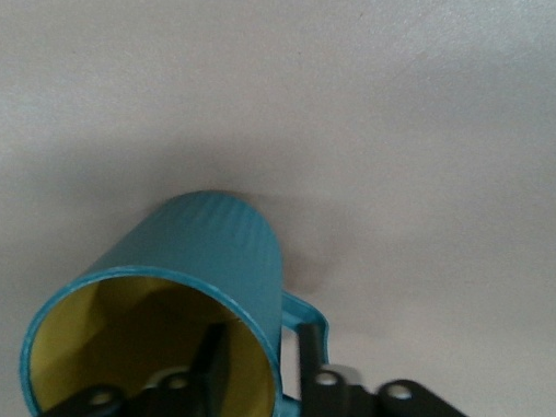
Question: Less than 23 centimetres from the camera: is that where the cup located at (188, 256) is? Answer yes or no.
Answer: yes

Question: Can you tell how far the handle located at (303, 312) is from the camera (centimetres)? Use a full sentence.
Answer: The photo places the handle located at (303, 312) at a depth of 20.0 centimetres.

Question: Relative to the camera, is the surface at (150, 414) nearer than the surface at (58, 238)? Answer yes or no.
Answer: yes

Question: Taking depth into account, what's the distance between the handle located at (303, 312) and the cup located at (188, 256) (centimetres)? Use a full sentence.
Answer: The distance of the handle located at (303, 312) from the cup located at (188, 256) is about 7.9 centimetres.

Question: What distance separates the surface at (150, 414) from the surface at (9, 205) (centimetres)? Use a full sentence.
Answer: Measured point to point, the surface at (150, 414) and the surface at (9, 205) are 16.3 centimetres apart.

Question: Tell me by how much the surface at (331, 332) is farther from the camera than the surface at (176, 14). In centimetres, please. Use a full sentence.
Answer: The front-to-back separation from the surface at (176, 14) back to the surface at (331, 332) is 4.4 centimetres.

